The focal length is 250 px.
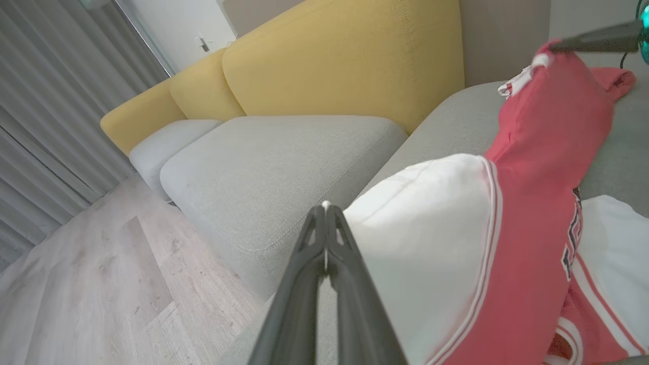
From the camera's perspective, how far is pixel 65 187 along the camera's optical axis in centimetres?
245.0

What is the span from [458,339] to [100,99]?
139.95 inches

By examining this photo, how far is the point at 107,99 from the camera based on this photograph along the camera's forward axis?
8.310 feet

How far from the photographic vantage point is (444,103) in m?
0.610

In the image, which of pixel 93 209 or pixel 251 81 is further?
pixel 93 209

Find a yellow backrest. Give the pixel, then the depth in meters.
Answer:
(345, 56), 0.721 meters

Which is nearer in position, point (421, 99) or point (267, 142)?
point (421, 99)

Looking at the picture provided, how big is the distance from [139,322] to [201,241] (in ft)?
1.319

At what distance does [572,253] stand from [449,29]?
0.711 meters

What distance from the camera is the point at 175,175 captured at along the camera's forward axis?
1022mm

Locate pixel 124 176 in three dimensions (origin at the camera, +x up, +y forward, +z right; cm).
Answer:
(19.5, 277.8, -229.9)

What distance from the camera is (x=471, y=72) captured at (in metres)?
0.795

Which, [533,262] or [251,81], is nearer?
[533,262]

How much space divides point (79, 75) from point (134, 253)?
7.404 ft

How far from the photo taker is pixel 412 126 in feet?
2.409

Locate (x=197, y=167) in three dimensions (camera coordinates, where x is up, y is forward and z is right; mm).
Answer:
(98, 920, -473)

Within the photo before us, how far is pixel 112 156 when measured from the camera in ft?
8.749

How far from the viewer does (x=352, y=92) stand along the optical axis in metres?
0.787

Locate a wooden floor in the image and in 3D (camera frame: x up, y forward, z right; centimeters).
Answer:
(76, 284), at (-54.8, 139.9, -147.9)
